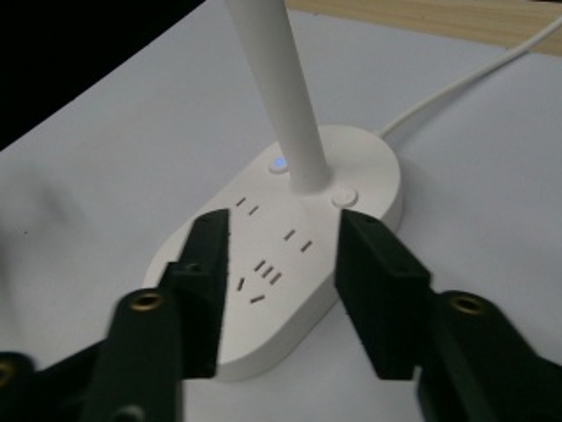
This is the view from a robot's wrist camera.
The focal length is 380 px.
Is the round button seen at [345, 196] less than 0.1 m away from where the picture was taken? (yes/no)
No.
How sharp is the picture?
The image is somewhat soft and grainy, with the gripper fingers out of focus.
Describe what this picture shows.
A black gripper is held over a white oval base with outlet slots, two buttons and an upright post, resting on a pale surface with a cord running off behind it.
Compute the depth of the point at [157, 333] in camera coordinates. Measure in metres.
Approx. 0.061 m.
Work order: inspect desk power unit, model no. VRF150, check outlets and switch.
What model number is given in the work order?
VRF150
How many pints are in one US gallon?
8 pints
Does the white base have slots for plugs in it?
Yes, it does.
